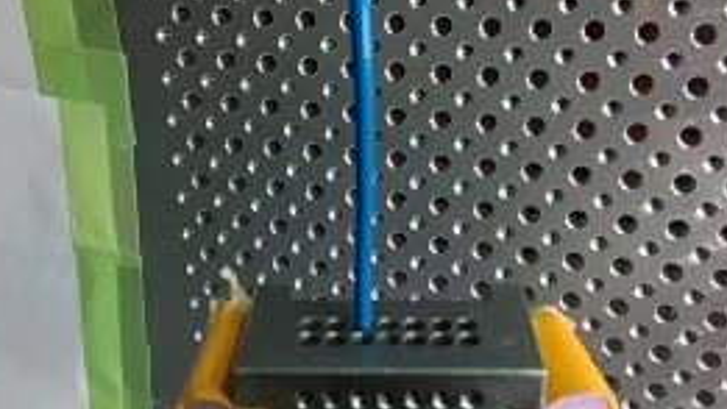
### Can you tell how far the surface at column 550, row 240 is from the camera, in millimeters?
366 millimeters

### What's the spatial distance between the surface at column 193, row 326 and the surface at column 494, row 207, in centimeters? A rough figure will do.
18 centimeters

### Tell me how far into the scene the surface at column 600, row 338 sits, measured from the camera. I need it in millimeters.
376 millimeters

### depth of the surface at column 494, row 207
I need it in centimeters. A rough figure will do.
37 centimeters

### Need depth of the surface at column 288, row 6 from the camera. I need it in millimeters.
362 millimeters

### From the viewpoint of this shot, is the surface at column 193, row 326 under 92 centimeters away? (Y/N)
Y

